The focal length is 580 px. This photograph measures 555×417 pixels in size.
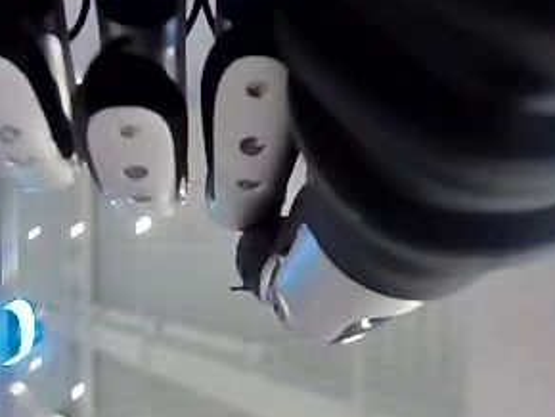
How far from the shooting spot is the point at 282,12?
75mm

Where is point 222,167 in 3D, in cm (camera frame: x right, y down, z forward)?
(-1.0, -0.7, 10.8)

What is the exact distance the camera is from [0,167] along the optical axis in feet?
0.342

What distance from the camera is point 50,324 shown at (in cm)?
46.1

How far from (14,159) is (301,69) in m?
0.057

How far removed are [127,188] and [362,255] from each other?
4.7 cm

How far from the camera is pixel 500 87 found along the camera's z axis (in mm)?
64

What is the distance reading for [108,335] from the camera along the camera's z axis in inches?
19.68

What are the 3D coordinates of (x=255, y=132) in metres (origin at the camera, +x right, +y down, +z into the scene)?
(-0.004, -0.013, 0.098)

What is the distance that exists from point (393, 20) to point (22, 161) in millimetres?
71

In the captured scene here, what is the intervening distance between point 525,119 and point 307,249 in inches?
1.96

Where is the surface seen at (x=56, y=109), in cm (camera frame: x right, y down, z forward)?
(-3.8, -1.7, 9.7)

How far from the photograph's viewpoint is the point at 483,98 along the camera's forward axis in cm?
6.6

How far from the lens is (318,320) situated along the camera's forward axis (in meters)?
0.121

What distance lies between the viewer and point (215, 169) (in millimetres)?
110

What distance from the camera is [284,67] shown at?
0.274ft

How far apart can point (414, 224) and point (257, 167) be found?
0.113ft

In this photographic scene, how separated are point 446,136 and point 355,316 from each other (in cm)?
5.4
